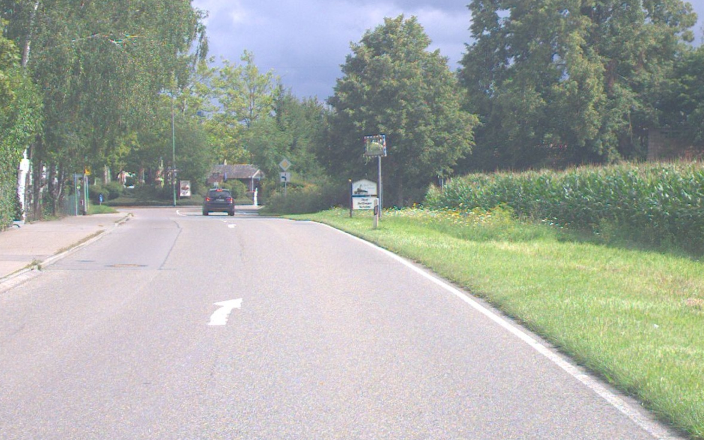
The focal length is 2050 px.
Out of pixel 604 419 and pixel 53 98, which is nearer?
pixel 604 419

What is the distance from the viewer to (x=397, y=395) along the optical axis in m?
15.1

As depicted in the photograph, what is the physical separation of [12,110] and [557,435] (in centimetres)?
3901

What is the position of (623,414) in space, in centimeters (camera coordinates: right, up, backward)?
(186, -133, -1407)

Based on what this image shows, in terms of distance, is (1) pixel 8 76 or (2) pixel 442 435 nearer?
(2) pixel 442 435

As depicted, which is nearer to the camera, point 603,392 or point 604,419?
point 604,419

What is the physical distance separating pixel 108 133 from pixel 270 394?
65.5m

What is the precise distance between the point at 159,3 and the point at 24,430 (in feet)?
190

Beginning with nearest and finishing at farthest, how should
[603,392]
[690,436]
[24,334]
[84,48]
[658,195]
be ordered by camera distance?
[690,436] < [603,392] < [24,334] < [658,195] < [84,48]

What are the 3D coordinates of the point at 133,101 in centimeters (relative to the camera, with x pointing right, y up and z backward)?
(-791, 428, -7450)

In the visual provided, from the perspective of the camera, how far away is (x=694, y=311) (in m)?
23.9

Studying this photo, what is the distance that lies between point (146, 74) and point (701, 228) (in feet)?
86.7

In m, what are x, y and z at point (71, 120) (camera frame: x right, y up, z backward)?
(-9.38, 3.31, -68.66)

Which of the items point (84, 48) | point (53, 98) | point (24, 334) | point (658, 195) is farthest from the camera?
point (84, 48)

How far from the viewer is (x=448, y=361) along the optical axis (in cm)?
1809

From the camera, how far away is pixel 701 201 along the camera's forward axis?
46.3m

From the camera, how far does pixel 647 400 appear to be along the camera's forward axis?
14887 millimetres

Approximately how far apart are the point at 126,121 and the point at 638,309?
56670 mm

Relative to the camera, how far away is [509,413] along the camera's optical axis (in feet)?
45.8

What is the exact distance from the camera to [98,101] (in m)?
69.6

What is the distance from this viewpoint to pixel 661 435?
12743mm

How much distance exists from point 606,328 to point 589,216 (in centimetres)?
4099

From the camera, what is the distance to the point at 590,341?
18.8 metres
